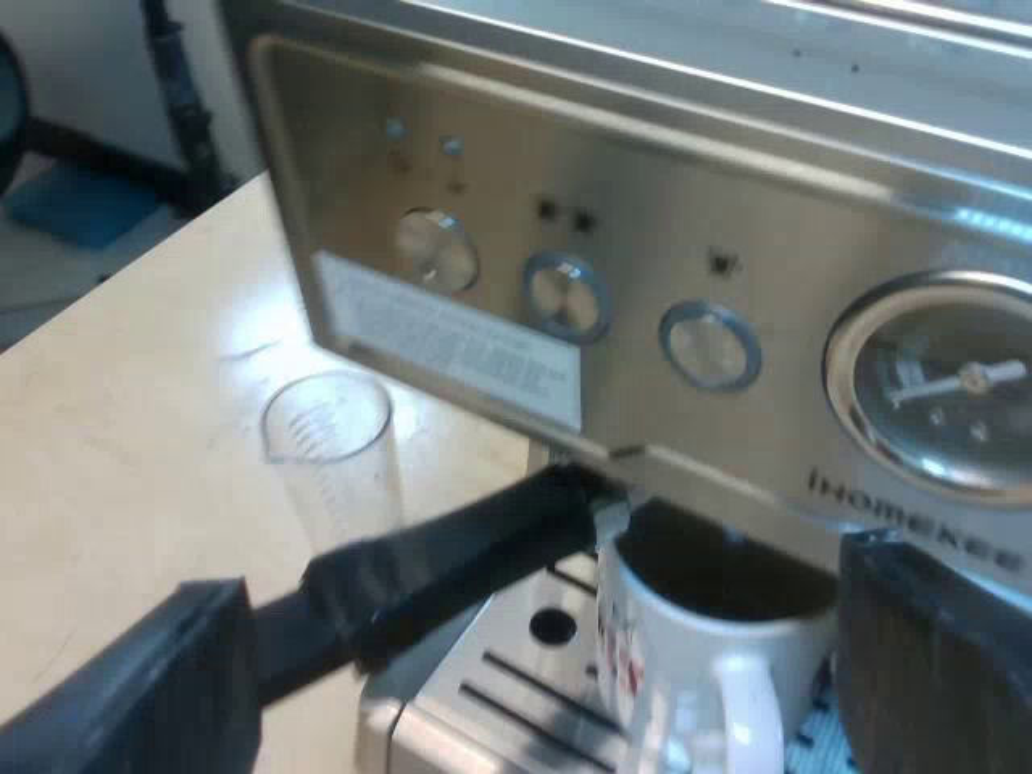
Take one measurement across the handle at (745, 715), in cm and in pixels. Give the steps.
True span ≈ 1.5 cm
Endpoints: (725, 717), (779, 713)
Span in the image = √((779 − 725)² + (717 − 713)²) = 54 px
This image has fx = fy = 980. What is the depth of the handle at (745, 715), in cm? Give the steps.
Depth = focal length × true span ÷ span in the image = 980 × 1.5 ÷ 54 = 27.2 cm
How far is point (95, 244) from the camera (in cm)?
183.7
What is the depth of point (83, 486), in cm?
52.3
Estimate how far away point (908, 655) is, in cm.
9.3
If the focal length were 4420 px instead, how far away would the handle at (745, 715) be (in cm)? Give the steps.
Depth = focal length × true span ÷ span in the image = 4420 × 1.5 ÷ 54 = 122.8 cm
